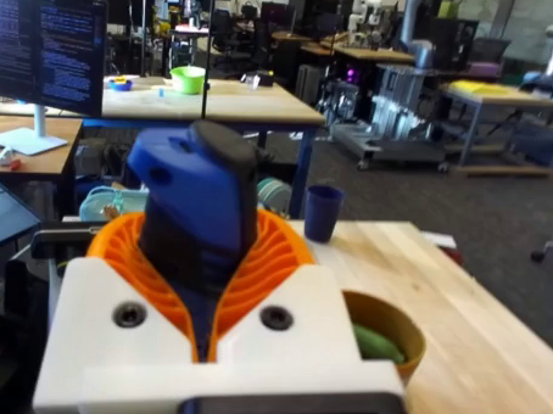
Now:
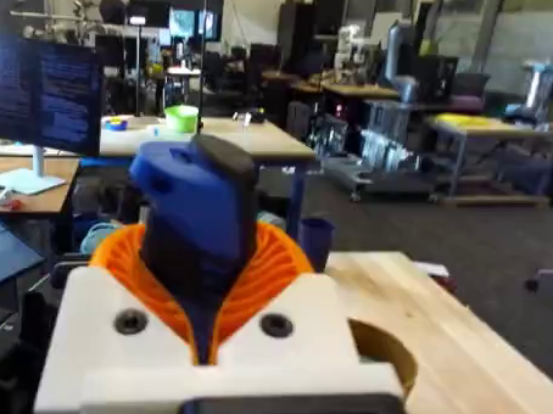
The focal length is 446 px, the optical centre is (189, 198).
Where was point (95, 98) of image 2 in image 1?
[98, 55]
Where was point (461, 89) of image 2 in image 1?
[478, 55]
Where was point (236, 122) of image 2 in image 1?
[244, 84]
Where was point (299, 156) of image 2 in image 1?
[307, 122]
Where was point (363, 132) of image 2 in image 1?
[374, 97]
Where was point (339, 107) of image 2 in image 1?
[350, 72]
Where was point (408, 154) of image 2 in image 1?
[420, 121]
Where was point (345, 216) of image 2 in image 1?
[351, 183]
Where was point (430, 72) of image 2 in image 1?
[448, 36]
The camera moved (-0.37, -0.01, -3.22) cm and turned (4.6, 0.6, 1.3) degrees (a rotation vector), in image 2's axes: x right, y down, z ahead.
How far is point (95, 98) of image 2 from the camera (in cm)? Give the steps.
In image 1: (98, 55)
Lens distortion: small
Without the rotation = (98, 55) rotated by (-4.6, -0.6, -1.3) degrees = (92, 95)
Disparity in x = 92 - 95 = -3 px, too small to triangulate
Depth by eye ≈ 133.8 cm
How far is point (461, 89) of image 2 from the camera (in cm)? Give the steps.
In image 1: (478, 55)
Lens distortion: small
Without the rotation = (478, 55) rotated by (-4.6, -0.6, -1.3) degrees = (462, 88)
Disparity in x = 462 - 461 = 1 px, too small to triangulate
Depth by eye ≈ 416.1 cm
